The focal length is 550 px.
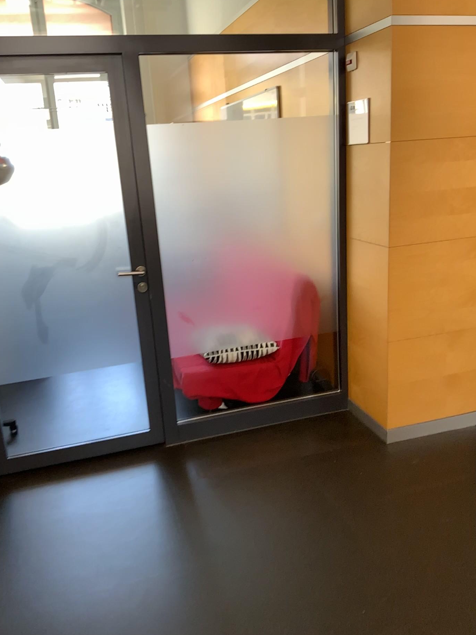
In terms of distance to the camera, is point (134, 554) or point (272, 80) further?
point (272, 80)

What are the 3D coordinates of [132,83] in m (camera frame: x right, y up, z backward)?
(-0.51, 1.12, -2.63)

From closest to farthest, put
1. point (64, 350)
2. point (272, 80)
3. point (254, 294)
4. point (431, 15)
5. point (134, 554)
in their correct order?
1. point (134, 554)
2. point (431, 15)
3. point (64, 350)
4. point (254, 294)
5. point (272, 80)

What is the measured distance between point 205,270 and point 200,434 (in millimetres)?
940

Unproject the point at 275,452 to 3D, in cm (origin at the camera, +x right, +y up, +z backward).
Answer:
(20, -73, -302)

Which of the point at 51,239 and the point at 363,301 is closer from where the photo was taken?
the point at 51,239

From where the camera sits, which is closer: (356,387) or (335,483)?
(335,483)

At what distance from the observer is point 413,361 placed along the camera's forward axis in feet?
9.71

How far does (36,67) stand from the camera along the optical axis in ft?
8.31

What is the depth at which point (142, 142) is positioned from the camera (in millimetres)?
2721

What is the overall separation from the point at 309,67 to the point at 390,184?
105 centimetres

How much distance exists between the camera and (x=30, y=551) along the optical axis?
7.74 feet

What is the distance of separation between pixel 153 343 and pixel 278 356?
0.77 metres

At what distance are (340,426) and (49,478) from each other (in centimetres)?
164

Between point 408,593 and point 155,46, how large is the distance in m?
2.59

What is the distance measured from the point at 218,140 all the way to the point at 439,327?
1.53m

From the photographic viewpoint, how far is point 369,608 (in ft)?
6.43

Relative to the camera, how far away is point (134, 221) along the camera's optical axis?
9.22ft

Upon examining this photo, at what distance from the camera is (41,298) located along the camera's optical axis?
280cm

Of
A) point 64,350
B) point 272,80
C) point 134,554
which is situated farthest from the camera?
point 272,80

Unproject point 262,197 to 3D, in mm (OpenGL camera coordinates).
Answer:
(133, 651, -2985)

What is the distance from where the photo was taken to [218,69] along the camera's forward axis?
4.58 m

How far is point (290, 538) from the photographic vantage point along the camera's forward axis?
2332mm
